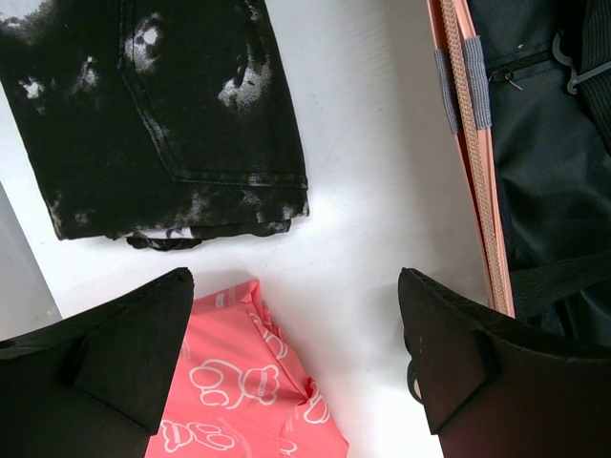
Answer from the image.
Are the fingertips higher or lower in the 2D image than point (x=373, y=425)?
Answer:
higher
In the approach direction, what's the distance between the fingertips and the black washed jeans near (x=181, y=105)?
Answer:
0.114 metres
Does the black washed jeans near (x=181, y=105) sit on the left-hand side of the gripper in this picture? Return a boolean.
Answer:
true
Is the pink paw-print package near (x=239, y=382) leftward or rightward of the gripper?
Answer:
left
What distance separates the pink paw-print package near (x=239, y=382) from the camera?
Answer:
0.266 metres
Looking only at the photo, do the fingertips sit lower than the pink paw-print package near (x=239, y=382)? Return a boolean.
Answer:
false
